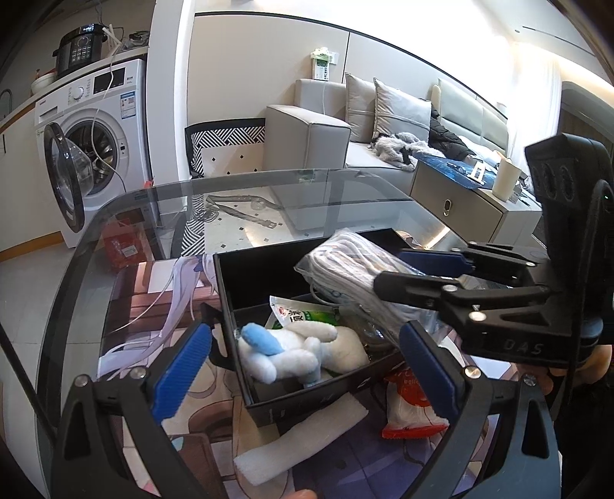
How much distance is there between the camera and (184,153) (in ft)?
3.723

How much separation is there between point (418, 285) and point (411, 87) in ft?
6.913

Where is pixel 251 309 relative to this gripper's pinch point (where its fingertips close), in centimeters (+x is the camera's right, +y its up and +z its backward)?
(-5.3, -1.8, -9.2)

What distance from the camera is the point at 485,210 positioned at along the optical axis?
0.582 meters

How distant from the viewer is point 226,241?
32.3 cm

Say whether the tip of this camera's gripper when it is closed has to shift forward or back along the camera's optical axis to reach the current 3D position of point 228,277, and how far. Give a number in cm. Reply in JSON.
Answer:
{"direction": "forward", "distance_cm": 6.0}

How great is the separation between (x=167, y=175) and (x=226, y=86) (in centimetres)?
73.7

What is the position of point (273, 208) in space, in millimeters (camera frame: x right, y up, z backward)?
(-58, 85, -419)

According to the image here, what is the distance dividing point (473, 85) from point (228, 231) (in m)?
2.955

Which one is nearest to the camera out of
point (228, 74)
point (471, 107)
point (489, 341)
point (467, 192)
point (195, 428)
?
point (489, 341)

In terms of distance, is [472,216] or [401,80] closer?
[472,216]

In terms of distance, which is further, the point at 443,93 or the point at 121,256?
the point at 443,93

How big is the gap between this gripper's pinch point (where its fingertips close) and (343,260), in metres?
0.056

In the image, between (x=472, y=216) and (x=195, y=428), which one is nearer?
(x=195, y=428)

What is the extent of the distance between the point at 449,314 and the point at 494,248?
0.101 m

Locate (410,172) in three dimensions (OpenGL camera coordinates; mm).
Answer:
(529, 417, -1060)

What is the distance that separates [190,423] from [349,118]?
1564mm

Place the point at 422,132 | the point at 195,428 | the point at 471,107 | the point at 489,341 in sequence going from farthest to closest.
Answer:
the point at 471,107, the point at 422,132, the point at 195,428, the point at 489,341

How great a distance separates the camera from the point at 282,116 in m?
1.030

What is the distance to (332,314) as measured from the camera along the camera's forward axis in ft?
0.633

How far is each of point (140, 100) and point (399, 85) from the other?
179.5 cm

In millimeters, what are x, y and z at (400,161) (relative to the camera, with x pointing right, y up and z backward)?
(475, 471, -1043)

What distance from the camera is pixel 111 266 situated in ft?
0.789

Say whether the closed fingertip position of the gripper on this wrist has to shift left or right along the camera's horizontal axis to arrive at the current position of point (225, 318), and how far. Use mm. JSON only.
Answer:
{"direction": "left", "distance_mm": 48}

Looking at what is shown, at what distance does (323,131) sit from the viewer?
800 millimetres

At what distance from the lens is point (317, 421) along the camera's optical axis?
4.73 inches

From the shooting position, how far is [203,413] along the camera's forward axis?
141 mm
